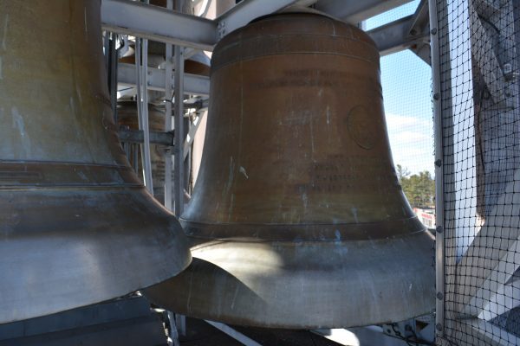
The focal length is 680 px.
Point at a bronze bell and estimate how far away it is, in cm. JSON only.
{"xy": [298, 188], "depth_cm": 308.5}
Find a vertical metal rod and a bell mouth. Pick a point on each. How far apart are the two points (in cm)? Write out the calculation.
Vertical metal rod: pixel (178, 131), depth ≈ 438.1 cm
Bell mouth: pixel (305, 284), depth ≈ 281.4 cm
Difference in the image plane ≈ 101.6 cm
Depth difference = 438.1 − 281.4 = 156.7 cm
Straight-line distance = √(difference in the image plane² + depth difference²) = √(101.6² + 156.7²) = 186.8 cm
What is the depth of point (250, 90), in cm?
325.2
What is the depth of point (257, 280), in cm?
284.8
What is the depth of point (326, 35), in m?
3.211
